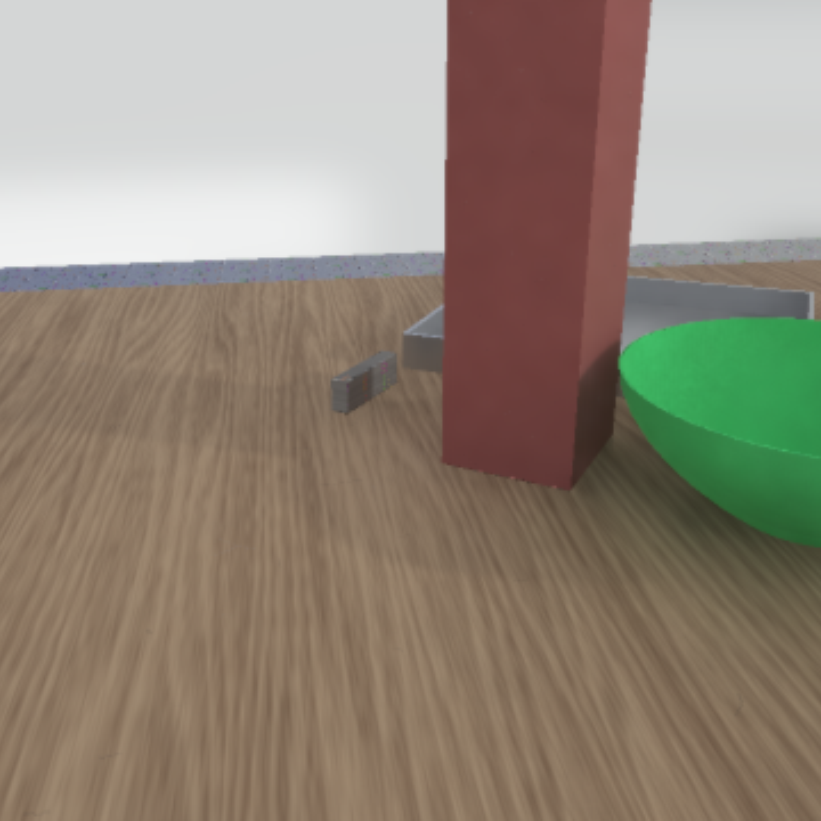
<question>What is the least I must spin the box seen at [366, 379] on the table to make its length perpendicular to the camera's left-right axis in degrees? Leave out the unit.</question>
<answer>29</answer>
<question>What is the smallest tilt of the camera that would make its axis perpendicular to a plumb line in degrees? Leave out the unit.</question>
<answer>22</answer>
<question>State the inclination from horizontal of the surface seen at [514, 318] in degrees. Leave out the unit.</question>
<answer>90</answer>
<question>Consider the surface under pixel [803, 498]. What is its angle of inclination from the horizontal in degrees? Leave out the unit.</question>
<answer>59</answer>
